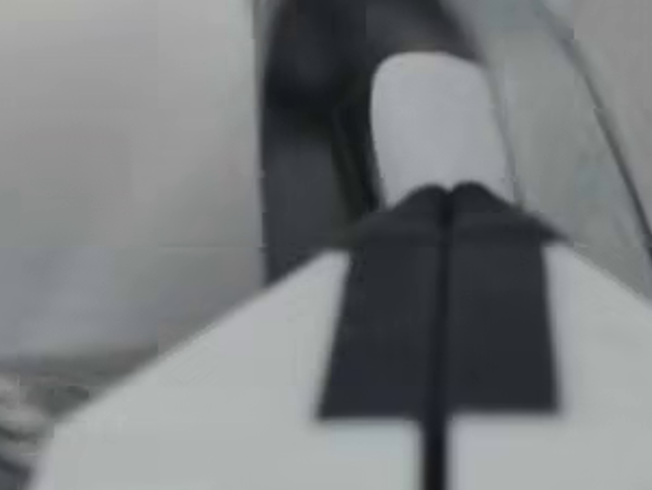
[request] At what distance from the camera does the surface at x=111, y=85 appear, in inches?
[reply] Looks like 33.0 inches.
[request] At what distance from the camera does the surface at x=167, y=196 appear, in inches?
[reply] Looks like 33.6 inches.
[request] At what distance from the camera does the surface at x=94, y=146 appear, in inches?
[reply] Looks like 33.4 inches.
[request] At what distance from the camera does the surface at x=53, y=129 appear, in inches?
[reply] Looks like 33.4 inches.
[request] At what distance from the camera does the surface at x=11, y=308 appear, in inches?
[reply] Looks like 34.7 inches.
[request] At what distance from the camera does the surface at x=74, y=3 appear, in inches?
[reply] Looks like 32.4 inches.
